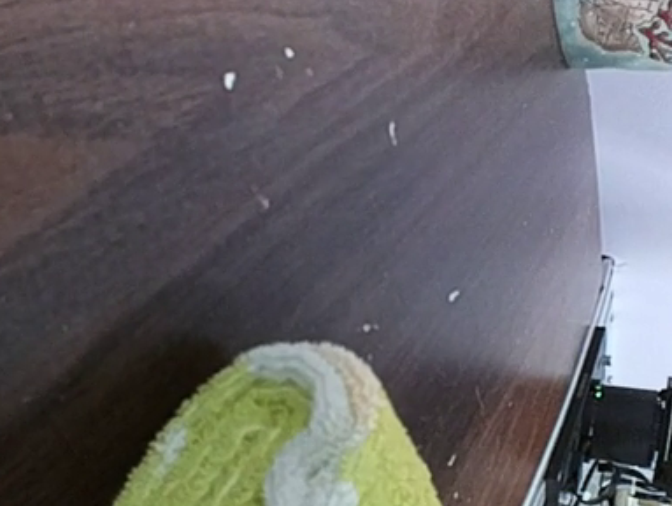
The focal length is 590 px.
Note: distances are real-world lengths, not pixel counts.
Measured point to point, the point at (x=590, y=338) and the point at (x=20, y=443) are 19.8 in apart.
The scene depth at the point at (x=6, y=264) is 2.9 in.
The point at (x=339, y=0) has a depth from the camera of 5.7 in.
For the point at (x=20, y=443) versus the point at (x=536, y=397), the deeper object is the point at (x=536, y=397).
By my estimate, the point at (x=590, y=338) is 19.4 in from the camera.
